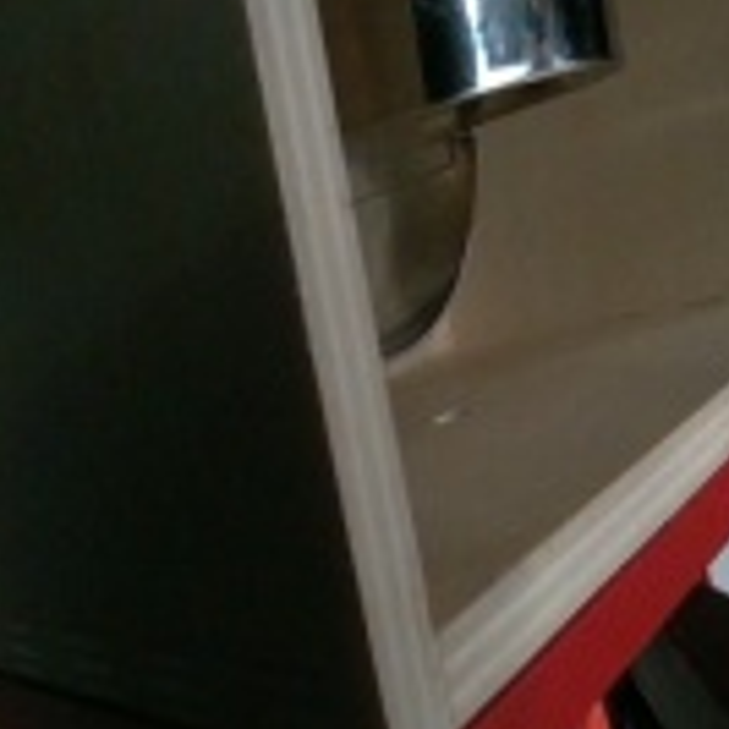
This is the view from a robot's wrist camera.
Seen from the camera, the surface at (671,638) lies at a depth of 10 cm.
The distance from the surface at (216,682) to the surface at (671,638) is 6 cm.
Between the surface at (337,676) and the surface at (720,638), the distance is 6 cm.
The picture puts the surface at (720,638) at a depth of 9 cm.
